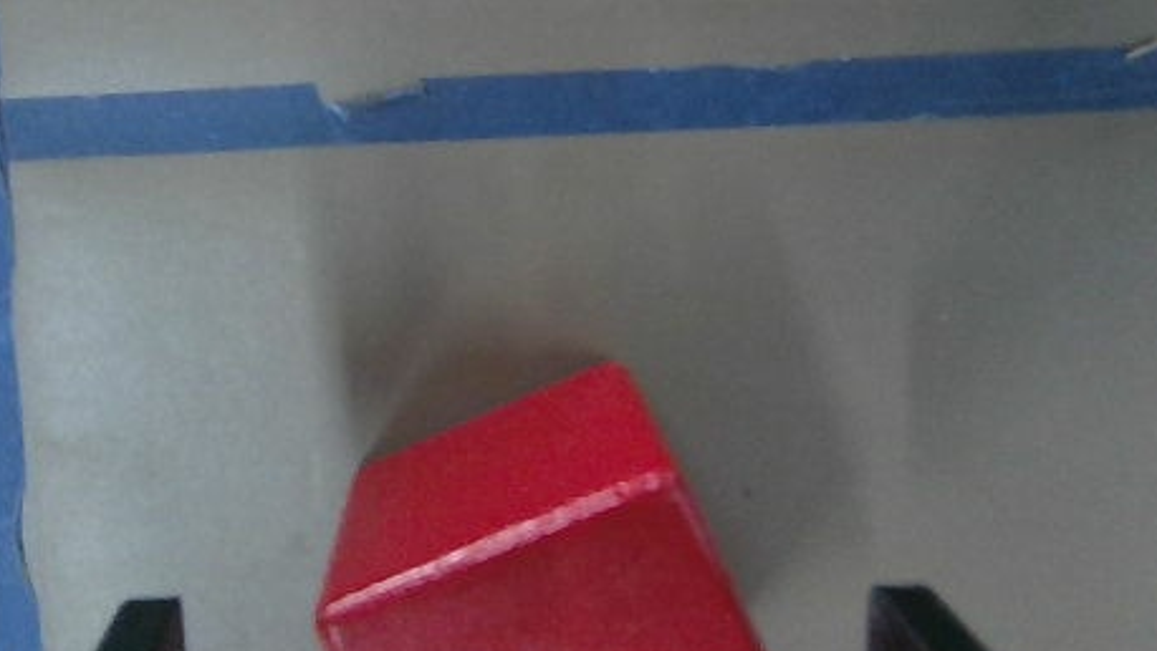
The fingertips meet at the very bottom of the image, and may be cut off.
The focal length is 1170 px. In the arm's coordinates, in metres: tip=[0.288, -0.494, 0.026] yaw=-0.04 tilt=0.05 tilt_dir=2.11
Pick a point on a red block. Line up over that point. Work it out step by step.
Red block: at (536, 634)
Where the gripper would land: (518, 621)
Error right in the picture ≈ 0.002 m
Error up in the picture ≈ 0.005 m
Picture right, in the arm's axes = (cos(yaw), sin(yaw)) = (cos(-0.04), sin(-0.04)) = (0.999, -0.040)
Picture up, in the arm's axes = (-sin(yaw), cos(yaw)) = (0.040, 0.999)
Move = error right × picture right + error up × picture up = 0.002 × (0.999, -0.040) + 0.005 × (0.040, 0.999) = (0.002, 0.005) m
New position = tip + move = (0.288, -0.494) + (0.002, 0.005) = (0.290, -0.489) m
Distance to move = √(0.002² + 0.005²) = 0.005 m
Lined up before the move (within 0.02 m)? 0.005 < 0.02, so yes
